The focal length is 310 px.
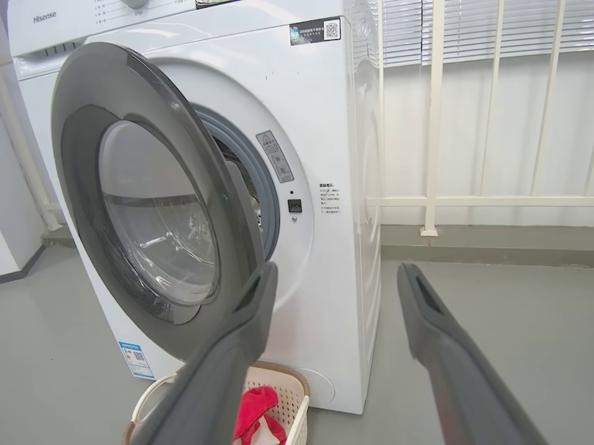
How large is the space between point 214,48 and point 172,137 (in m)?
0.18

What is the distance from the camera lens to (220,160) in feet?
1.04

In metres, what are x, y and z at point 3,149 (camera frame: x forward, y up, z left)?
(1.533, 0.356, 1.423)

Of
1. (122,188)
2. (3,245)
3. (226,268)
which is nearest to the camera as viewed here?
(226,268)

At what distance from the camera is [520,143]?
111.5cm

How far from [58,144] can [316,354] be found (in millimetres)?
582

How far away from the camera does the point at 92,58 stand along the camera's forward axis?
1.278 ft

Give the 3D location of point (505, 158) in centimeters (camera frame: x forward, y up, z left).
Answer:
(115.1, 26.1, -84.2)

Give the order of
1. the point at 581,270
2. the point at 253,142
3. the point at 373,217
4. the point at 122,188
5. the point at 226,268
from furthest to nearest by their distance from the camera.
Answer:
1. the point at 581,270
2. the point at 373,217
3. the point at 122,188
4. the point at 253,142
5. the point at 226,268

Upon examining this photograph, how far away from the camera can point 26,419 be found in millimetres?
732

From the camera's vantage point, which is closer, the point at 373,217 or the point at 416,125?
the point at 373,217

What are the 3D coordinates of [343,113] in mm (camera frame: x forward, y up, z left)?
(407, 148, -62)

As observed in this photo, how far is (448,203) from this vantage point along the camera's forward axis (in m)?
1.20

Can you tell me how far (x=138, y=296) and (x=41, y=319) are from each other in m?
0.87

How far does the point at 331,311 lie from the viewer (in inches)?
20.47

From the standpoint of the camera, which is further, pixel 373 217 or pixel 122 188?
pixel 373 217

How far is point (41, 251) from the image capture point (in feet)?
5.60

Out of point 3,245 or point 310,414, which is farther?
point 3,245

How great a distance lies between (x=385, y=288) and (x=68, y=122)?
0.92 m

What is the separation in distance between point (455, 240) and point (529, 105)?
23.31 inches

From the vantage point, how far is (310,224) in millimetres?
496

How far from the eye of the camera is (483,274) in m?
1.06

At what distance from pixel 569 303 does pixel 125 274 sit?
118.7 centimetres
